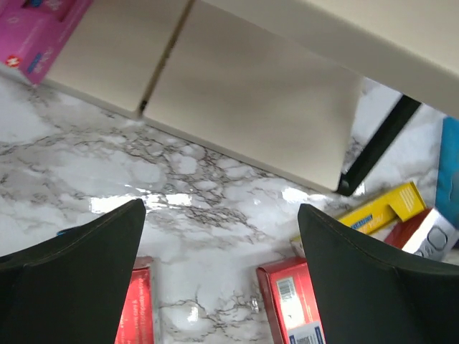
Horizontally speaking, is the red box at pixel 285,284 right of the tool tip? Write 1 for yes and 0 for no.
1
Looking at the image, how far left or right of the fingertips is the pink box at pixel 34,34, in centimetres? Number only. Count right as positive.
-17.2
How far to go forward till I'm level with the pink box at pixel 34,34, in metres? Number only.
0.178
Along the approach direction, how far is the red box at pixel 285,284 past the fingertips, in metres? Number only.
0.014
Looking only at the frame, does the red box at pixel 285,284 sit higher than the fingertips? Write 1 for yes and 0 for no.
0
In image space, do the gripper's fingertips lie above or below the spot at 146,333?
above
